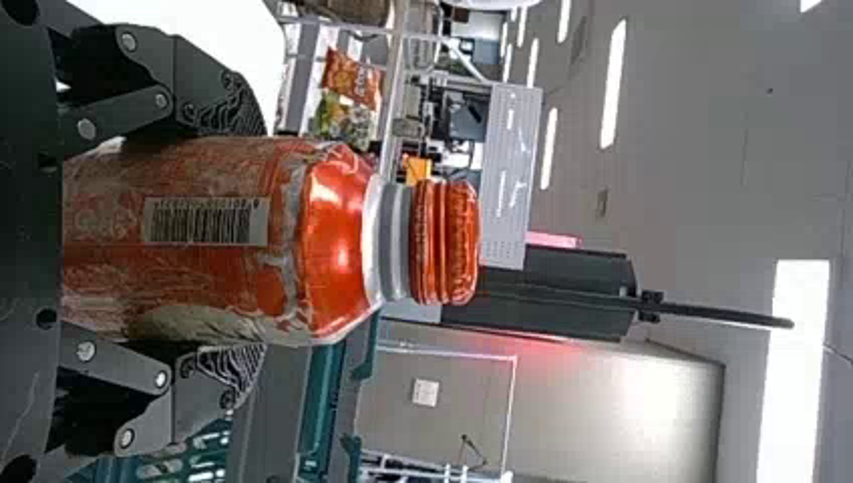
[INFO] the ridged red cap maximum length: 4 cm
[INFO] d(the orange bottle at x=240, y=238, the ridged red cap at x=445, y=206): 6 cm
